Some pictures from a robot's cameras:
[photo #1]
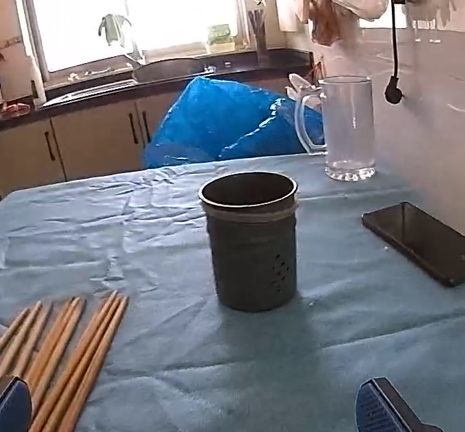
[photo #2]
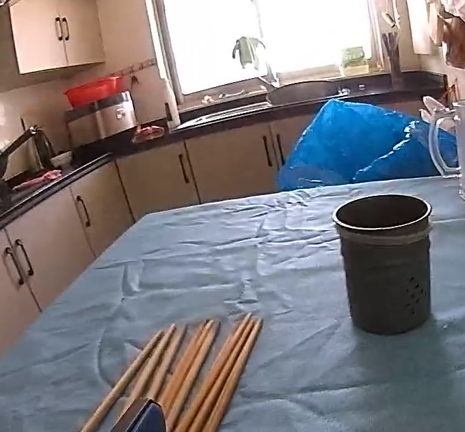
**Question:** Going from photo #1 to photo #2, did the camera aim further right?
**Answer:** no

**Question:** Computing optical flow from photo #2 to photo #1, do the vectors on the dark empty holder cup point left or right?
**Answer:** left

